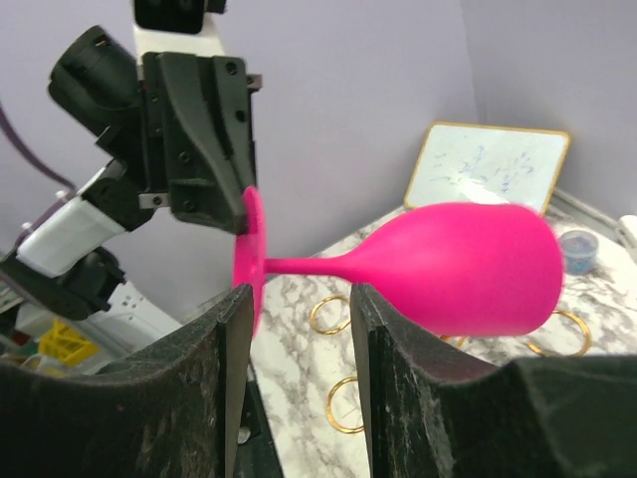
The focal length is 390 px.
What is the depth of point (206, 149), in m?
0.21
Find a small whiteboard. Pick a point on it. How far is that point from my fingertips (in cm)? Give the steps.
Where the fingertips would meet: at (302, 289), depth ≈ 14.9 cm
Small whiteboard: at (474, 163), depth ≈ 83.7 cm
Ahead = object depth - fingertip depth = 83.7 - 14.9 = 68.8 cm
Right of the fingertips ≈ 33.7 cm
Down from the fingertips ≈ -18.3 cm
Distance = sqrt(ahead^2 + right^2 + down^2) = sqrt(68.8^2 + 33.7^2 + (-18.3)^2) = 78.8 cm
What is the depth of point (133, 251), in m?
0.83
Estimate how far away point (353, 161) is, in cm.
90.4
